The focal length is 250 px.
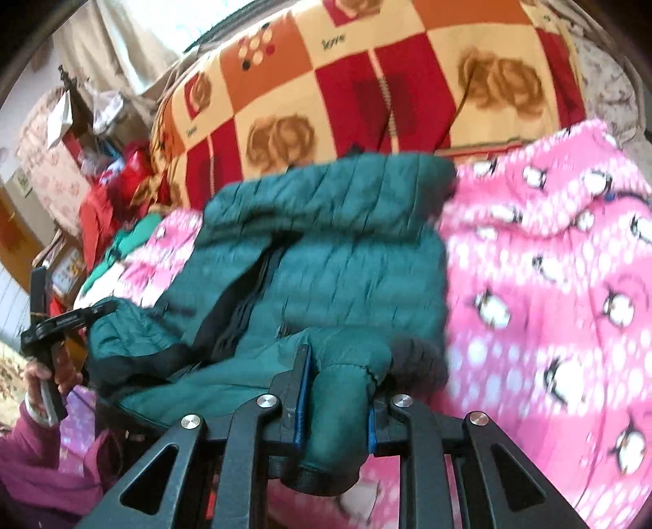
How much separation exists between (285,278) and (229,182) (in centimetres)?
47.1

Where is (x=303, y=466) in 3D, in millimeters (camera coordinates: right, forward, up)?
(-9, 71, -62)

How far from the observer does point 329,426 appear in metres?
0.076

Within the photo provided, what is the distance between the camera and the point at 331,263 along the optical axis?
0.289 meters

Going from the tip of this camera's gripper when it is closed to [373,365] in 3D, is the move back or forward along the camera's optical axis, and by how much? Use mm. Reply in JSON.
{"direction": "back", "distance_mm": 32}

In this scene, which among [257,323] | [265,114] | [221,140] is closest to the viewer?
[257,323]

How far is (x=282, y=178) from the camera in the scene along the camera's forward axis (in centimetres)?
40.4

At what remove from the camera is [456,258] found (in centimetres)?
26.2

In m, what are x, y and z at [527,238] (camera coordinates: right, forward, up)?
(0.274, 0.260, 0.068)

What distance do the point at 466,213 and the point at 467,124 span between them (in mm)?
201

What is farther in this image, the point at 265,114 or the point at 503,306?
the point at 265,114

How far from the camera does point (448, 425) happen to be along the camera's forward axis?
6.8 centimetres

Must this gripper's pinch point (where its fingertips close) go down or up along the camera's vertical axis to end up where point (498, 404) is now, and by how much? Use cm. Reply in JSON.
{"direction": "down", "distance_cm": 5.9}

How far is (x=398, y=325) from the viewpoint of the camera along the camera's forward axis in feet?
0.684

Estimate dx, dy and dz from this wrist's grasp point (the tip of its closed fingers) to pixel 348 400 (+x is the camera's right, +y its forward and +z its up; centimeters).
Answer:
(0.6, -4.7, -0.3)

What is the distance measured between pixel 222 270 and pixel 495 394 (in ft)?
1.237

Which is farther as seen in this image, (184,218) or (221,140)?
(184,218)

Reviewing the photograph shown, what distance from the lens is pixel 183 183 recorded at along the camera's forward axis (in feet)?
2.254

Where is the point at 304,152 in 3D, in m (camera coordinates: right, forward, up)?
(-0.052, 0.488, 0.296)

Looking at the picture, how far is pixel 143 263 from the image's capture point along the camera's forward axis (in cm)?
57.5

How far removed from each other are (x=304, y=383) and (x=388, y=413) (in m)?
0.033

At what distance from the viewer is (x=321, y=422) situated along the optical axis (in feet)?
0.254

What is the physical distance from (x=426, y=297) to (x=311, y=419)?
0.169 m

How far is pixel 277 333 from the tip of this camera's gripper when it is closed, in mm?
129

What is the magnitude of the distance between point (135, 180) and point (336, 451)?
1.035m

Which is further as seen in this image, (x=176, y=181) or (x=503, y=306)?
(x=176, y=181)

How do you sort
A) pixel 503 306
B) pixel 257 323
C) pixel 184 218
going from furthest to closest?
pixel 184 218 → pixel 257 323 → pixel 503 306
